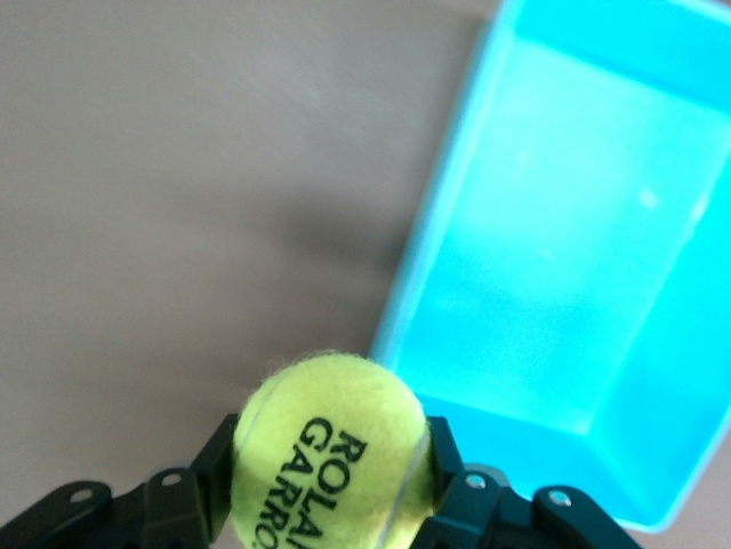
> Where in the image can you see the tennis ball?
(331, 452)
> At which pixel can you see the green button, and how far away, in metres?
I don't see any green button in this image.
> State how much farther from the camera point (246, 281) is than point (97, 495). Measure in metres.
Around 0.255 m
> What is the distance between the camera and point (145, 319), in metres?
Around 0.366 m
